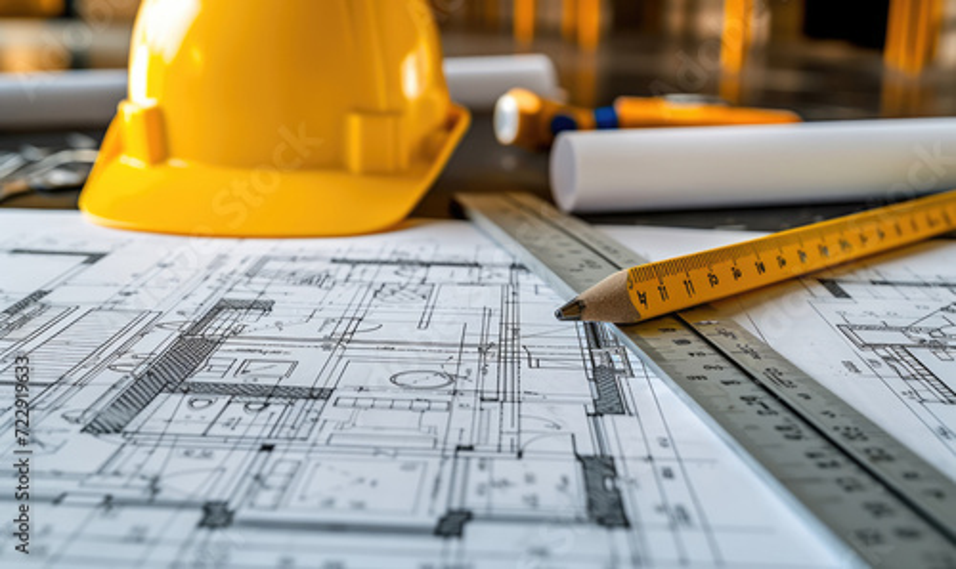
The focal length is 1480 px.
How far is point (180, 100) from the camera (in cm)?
90.6
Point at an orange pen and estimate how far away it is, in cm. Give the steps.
Pixel: (626, 111)
Edge pixels: (496, 119), (798, 115)
Apparent span = sqrt((798 - 496)^2 + (119 - 115)^2) = 302 px
Actual span ≈ 22.1 cm
Depth = focal length * actual span / apparent span = 1480 * 22.1 / 302 = 108.3 cm
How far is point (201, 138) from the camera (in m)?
0.910
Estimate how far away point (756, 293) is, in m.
0.795
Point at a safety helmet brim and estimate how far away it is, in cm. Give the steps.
Pixel: (253, 193)
Edge pixels: (81, 201), (433, 182)
Apparent span = sqrt((433 - 81)^2 + (201 - 182)^2) = 353 px
Actual span ≈ 21.4 cm
Depth = focal length * actual span / apparent span = 1480 * 21.4 / 353 = 89.7 cm
